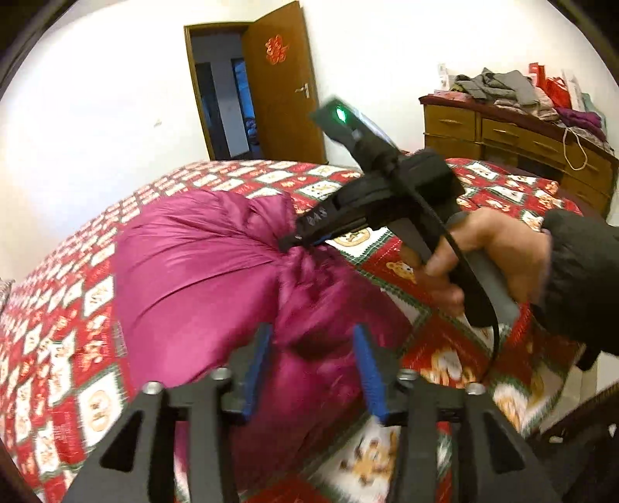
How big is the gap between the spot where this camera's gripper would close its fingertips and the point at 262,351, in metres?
0.040

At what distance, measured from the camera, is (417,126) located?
147.8 centimetres

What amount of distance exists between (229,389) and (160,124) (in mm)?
2448

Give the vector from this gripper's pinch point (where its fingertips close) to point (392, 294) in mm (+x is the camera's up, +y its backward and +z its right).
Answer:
(7, -105, 83)

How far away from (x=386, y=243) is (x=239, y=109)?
4.344 metres

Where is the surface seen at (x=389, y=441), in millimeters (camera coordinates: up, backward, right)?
(-119, -125, 52)

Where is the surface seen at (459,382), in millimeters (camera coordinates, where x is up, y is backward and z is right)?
(-93, -148, 119)

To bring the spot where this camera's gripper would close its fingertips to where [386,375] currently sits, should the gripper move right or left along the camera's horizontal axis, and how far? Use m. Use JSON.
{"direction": "right", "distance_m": 0.028}

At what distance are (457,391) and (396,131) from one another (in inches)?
80.23

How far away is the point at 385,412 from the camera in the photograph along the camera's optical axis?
0.066 meters

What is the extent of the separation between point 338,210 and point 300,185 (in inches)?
14.95

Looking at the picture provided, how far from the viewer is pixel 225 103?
314.9 cm

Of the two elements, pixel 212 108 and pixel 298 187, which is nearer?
pixel 298 187

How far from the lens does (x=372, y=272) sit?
0.268 m

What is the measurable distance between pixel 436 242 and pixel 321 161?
7.987 ft

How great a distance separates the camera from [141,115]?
1.388 m

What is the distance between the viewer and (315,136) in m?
2.166

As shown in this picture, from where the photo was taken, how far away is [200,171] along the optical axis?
0.885 meters

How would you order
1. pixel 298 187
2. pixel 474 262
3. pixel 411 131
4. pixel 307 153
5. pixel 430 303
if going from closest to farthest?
1. pixel 474 262
2. pixel 430 303
3. pixel 298 187
4. pixel 411 131
5. pixel 307 153

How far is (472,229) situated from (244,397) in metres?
0.159

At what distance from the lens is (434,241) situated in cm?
15.4

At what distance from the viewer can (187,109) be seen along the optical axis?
171.1 cm

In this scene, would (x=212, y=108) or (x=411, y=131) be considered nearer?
(x=411, y=131)

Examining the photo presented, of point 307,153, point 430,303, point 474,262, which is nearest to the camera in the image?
point 474,262

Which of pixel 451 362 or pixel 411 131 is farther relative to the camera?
pixel 411 131

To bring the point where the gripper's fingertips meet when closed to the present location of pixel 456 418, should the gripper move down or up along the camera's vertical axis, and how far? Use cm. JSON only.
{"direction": "down", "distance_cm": 2.0}

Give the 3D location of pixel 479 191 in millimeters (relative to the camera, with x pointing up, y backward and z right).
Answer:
(151, -373, 332)
